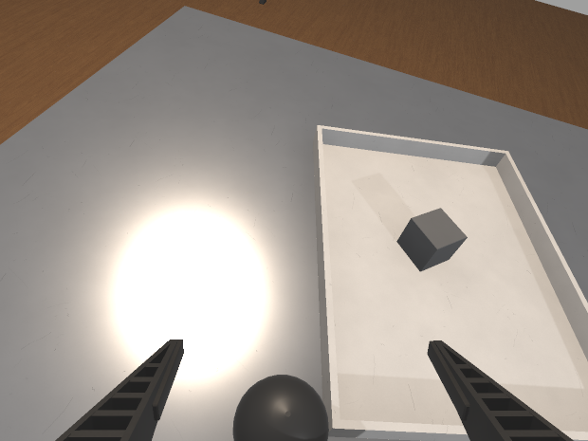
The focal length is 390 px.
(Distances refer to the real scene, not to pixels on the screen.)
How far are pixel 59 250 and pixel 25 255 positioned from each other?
0.024 m

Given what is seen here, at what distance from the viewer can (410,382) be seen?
287mm

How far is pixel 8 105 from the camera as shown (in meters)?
1.672

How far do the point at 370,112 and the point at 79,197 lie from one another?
354 millimetres

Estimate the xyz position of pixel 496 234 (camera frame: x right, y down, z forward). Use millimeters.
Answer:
(206, 15, 399)

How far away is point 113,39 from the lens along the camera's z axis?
2.133 meters

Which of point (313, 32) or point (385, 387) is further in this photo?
point (313, 32)

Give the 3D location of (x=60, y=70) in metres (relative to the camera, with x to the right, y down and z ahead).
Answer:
(-1.132, -0.725, 1.883)

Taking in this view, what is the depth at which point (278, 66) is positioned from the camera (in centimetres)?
54.3

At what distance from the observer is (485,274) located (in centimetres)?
36.3

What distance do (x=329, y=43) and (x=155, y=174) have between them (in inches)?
95.32

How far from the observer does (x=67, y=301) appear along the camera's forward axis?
287 mm

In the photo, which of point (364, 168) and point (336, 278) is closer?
point (336, 278)

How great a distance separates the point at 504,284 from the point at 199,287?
272 millimetres

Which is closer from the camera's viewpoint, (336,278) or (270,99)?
(336,278)

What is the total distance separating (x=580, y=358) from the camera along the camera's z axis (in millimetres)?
323

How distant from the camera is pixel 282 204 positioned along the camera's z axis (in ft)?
1.253

